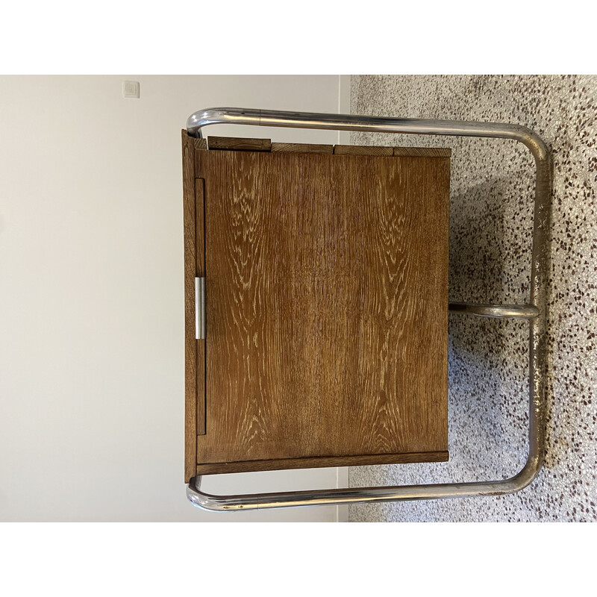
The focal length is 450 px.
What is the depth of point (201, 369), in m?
0.678
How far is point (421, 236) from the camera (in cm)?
73.2
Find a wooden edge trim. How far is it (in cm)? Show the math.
Location: (188, 302)
Edge pixels: (185, 132), (188, 481)
Apparent size = sqrt((188 - 185)^2 + (481 - 132)^2) = 349 px
Physical size: about 52.0 cm
Distance from the camera = focal length * physical size / apparent size = 450 * 52.0 / 349 = 67.0 cm
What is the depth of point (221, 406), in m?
0.686
